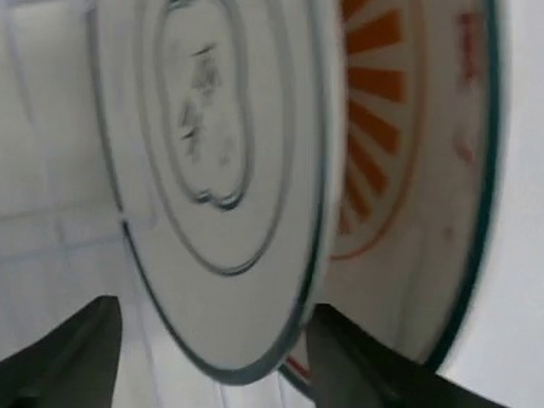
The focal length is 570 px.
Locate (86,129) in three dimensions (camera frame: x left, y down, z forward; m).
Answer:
(0.089, -0.036, 0.266)

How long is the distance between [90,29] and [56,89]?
32 mm

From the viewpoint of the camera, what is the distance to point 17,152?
0.259 meters

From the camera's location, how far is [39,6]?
0.253 metres

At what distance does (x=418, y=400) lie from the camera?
0.272 feet

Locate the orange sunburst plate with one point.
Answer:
(410, 126)

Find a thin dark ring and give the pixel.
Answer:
(209, 126)

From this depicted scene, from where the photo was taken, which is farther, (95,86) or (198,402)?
(198,402)

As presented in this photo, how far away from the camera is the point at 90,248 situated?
27.4 centimetres

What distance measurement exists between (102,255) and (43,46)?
0.103 meters

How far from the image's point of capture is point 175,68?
7.25 inches

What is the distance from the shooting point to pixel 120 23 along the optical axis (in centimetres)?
22.1

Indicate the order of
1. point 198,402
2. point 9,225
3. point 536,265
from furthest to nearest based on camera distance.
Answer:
point 536,265 → point 198,402 → point 9,225

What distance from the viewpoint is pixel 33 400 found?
7.7 centimetres

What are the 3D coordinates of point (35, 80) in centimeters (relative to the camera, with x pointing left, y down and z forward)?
(11.1, -5.8, 25.7)

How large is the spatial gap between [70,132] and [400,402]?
0.225 metres

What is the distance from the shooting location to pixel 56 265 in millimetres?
271

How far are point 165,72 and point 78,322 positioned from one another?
0.335 ft
